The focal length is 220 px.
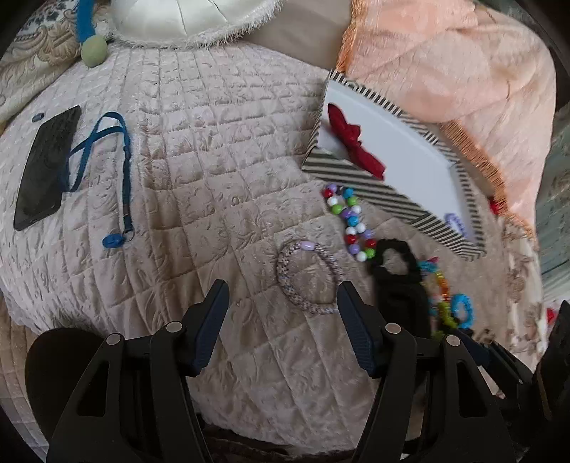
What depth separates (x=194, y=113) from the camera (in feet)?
0.67

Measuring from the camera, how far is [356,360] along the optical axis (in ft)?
0.50

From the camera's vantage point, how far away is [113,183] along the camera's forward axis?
0.14 m

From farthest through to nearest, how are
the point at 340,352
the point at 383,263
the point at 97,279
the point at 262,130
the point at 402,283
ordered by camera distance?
the point at 262,130 → the point at 383,263 → the point at 402,283 → the point at 340,352 → the point at 97,279

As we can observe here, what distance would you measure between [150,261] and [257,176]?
0.12m

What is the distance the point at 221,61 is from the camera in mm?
269

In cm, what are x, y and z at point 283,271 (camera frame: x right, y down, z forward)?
(0.1, 2.9, 16.4)

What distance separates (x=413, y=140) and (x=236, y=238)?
0.39m

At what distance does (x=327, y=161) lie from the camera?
0.19 m

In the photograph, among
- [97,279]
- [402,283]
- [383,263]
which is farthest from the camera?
[383,263]

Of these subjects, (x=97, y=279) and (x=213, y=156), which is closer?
(x=97, y=279)

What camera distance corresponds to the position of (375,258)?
0.19 meters

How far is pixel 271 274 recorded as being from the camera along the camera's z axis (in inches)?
6.32

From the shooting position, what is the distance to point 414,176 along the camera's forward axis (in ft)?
0.94

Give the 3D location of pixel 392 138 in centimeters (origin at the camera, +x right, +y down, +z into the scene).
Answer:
(18.1, -15.7, 30.7)

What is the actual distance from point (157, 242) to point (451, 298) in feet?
1.09

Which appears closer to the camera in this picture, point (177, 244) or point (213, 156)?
point (177, 244)

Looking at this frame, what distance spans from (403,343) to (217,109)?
26.8cm

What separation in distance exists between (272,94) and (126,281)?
0.929 feet

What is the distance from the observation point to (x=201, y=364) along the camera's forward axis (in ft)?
0.21

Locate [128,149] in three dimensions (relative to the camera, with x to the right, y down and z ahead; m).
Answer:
(-0.133, -0.073, 0.146)

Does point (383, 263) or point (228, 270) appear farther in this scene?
point (383, 263)

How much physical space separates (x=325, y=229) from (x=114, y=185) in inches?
7.58
